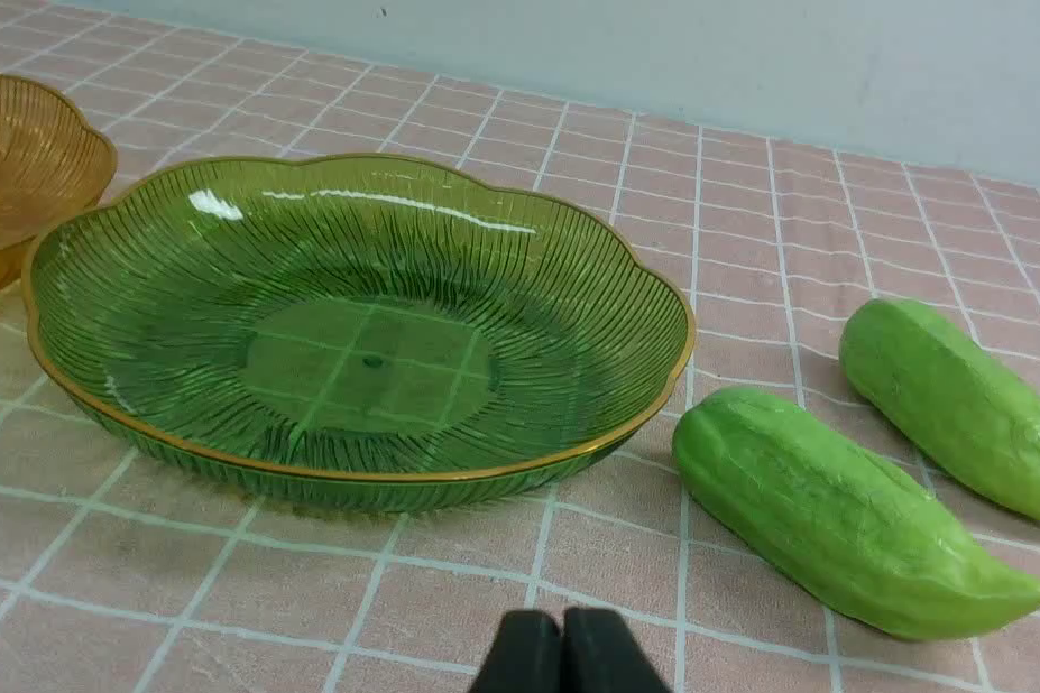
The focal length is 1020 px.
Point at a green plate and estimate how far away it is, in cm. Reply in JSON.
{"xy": [328, 483], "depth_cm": 30.9}
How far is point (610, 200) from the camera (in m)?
0.595
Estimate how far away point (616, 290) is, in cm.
43.6
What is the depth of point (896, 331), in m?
0.428
